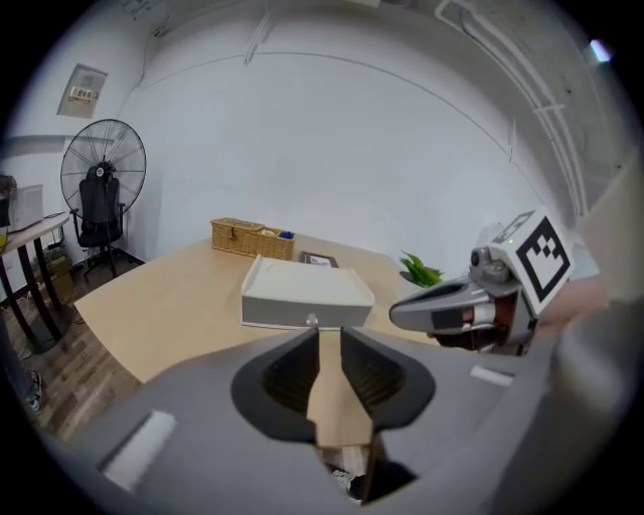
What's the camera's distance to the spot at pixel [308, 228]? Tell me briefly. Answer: The spot at pixel [308, 228] lies at roughly 1.019 m from the camera.
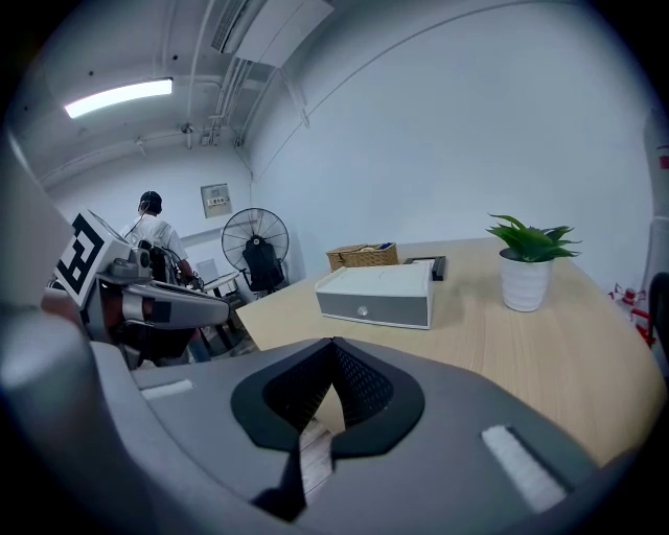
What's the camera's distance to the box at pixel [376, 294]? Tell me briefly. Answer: The box at pixel [376, 294] lies at roughly 0.277 m from the camera.
